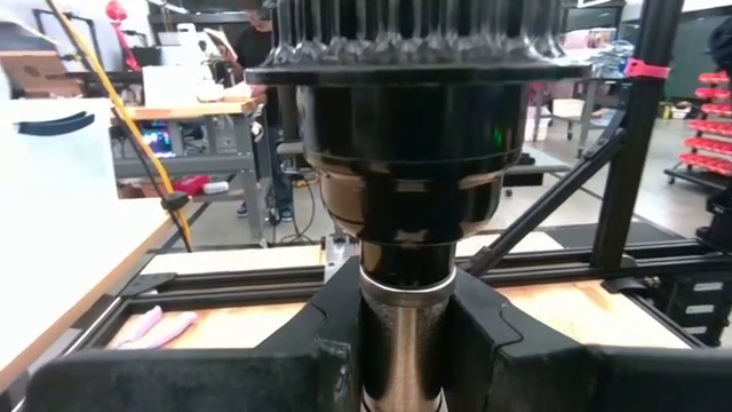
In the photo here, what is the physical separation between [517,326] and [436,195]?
2.7 centimetres

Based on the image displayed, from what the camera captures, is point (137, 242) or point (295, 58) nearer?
point (295, 58)

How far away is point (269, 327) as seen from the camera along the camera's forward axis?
1.368 ft

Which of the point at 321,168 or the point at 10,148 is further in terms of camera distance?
the point at 10,148

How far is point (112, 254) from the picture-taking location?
1.693 ft

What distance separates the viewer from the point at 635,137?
449 millimetres

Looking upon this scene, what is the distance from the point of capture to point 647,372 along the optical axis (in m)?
0.036

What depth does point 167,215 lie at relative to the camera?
62.8 centimetres

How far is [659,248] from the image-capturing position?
1.693ft

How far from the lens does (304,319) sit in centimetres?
6.7

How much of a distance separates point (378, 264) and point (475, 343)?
0.024 meters

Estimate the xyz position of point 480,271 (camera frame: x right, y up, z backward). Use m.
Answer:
(0.147, -0.081, -0.486)

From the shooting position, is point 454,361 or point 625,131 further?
point 625,131

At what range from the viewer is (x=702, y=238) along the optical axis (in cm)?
53.8

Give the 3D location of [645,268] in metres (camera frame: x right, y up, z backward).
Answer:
(0.364, -0.077, -0.483)

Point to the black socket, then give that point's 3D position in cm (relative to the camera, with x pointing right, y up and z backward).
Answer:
[400, 195], at (0.6, 0.3, -6.7)

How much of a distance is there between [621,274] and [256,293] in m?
0.475
